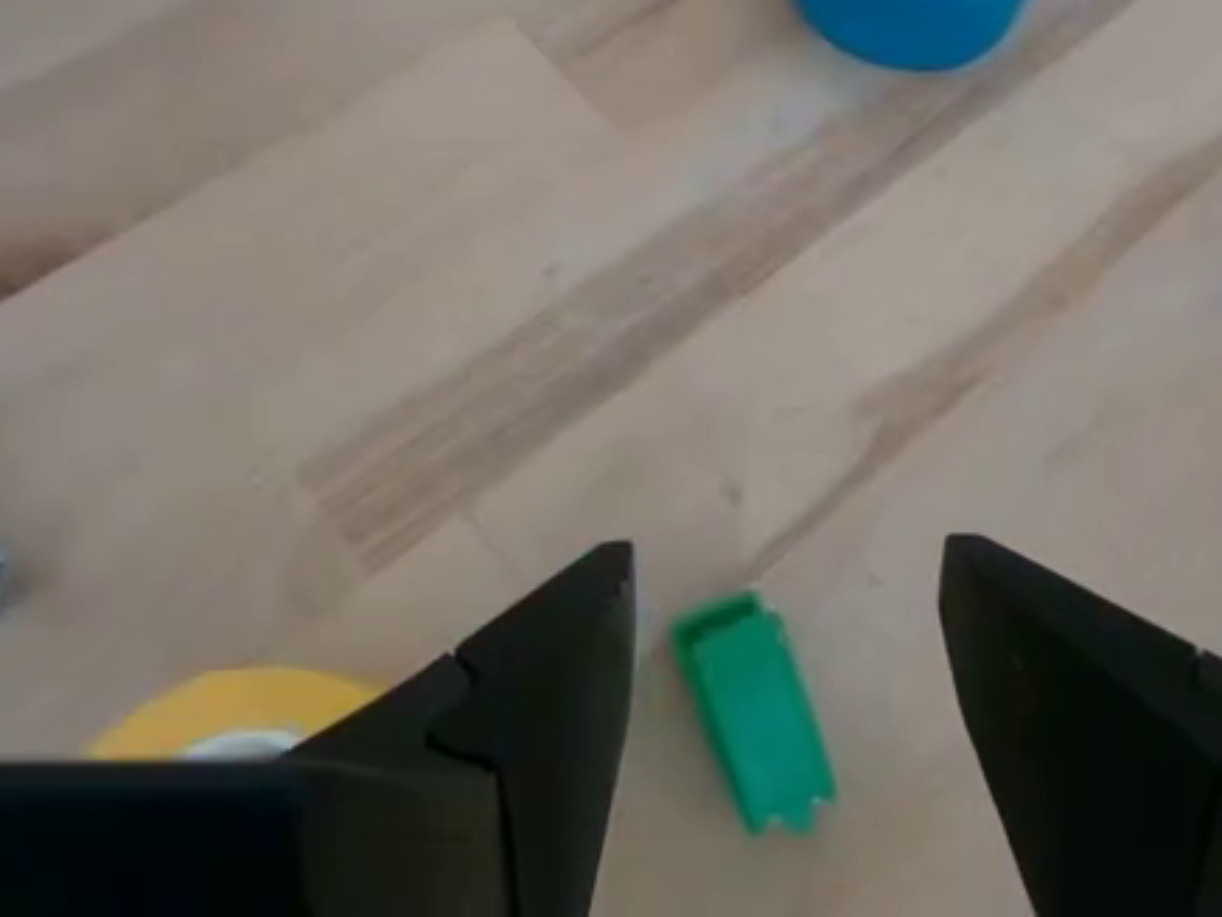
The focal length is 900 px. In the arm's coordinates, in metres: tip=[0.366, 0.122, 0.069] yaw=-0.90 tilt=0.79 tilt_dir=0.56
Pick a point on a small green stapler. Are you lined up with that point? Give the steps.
Small green stapler: pixel (752, 716)
Spot straight below the gripper: (723, 644)
Offset right in the image: about 0.005 m
Offset up in the image: about -0.012 m
Image right, in the arm's axes = (cos(yaw), sin(yaw)) = (cos(-0.90), sin(-0.90)) = (0.622, -0.783)
Image up, in the arm's axes = (-sin(yaw), cos(yaw)) = (0.783, 0.622)
Move = offset right * image right + offset up * image up = 0.005 * (0.622, -0.783) + (-0.012) * (0.783, 0.622) = (-0.006, -0.011) m
Target = tip + move = (0.366, 0.122) + (-0.006, -0.011) = (0.360, 0.111) m
Distance to move = sqrt((-0.006)^2 + (-0.011)^2) = 0.013 m
Lined up (within 0.02 m)? 0.013 < 0.02, so yes
